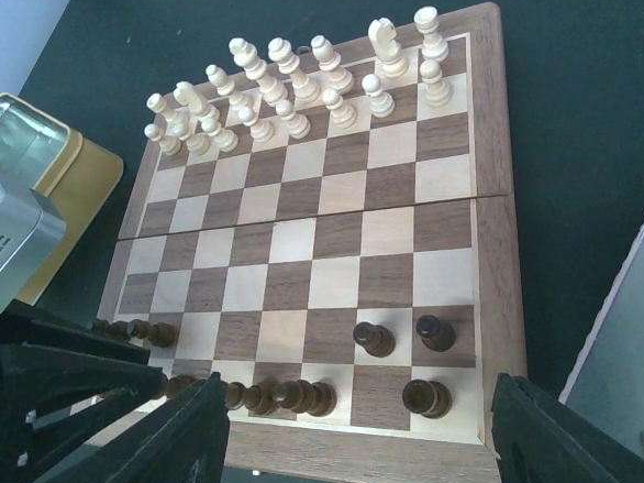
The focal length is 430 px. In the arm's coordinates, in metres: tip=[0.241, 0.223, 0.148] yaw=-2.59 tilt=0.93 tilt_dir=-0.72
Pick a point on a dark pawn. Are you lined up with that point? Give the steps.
Dark pawn: at (425, 398)
Where the gripper would land, going straight down: (453, 424)
Error right in the image: about -0.006 m
Error up in the image: about 0.008 m
Image right, in the arm's axes = (cos(yaw), sin(yaw)) = (cos(-2.59), sin(-2.59)) = (-0.852, -0.524)
Image up, in the arm's axes = (-sin(yaw), cos(yaw)) = (0.524, -0.852)
Move = error right * image right + error up * image up = -0.006 * (-0.852, -0.524) + 0.008 * (0.524, -0.852) = (0.009, -0.004) m
Goal = tip + move = (0.241, 0.223) + (0.009, -0.004) = (0.250, 0.219) m
Distance to move = sqrt(0.009^2 + (-0.004)^2) = 0.010 m
Lined up (within 0.02 m)? 0.010 < 0.02, so yes
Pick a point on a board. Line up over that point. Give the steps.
Board: at (259, 248)
Where the gripper would land, going straight down: (453, 424)
Error right in the image: about -0.112 m
Error up in the image: about 0.105 m
Image right, in the arm's axes = (cos(yaw), sin(yaw)) = (cos(-2.59), sin(-2.59)) = (-0.852, -0.524)
Image up, in the arm's axes = (-sin(yaw), cos(yaw)) = (0.524, -0.852)
Move = error right * image right + error up * image up = -0.112 * (-0.852, -0.524) + 0.105 * (0.524, -0.852) = (0.150, -0.031) m
Goal = tip + move = (0.241, 0.223) + (0.150, -0.031) = (0.391, 0.192) m
Distance to move = sqrt(0.150^2 + (-0.031)^2) = 0.153 m
Already lined up (within 0.02 m)? 0.153 >= 0.02, so no
